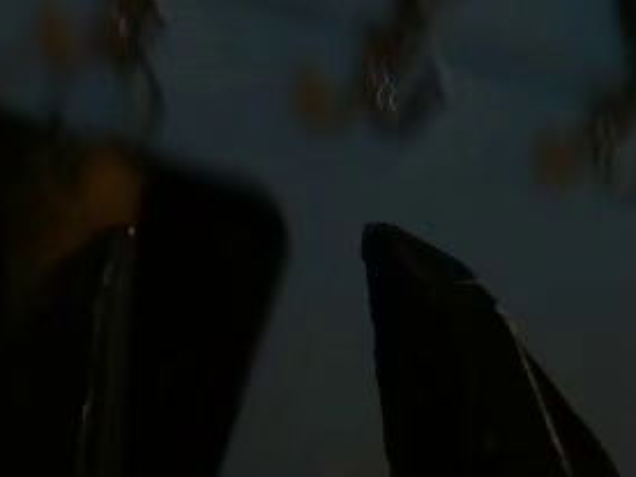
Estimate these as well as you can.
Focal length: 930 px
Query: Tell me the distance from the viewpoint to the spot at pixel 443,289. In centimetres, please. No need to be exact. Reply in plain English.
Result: The estimated depth of the spot at pixel 443,289 from the camera is 10cm.
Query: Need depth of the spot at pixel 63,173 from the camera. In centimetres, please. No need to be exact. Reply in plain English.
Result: From where the picture was taken, the spot at pixel 63,173 is about 13cm away.
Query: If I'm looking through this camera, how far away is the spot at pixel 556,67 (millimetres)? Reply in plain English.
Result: The camera sees the spot at pixel 556,67 at a depth of 156mm.
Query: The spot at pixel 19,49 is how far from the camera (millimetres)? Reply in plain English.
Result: Along the camera's viewing axis, the spot at pixel 19,49 is 133mm out.
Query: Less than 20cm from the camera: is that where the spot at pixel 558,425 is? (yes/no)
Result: yes
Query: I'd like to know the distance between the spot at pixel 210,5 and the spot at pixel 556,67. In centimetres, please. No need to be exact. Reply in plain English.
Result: The distance from the spot at pixel 210,5 to the spot at pixel 556,67 is 6cm.
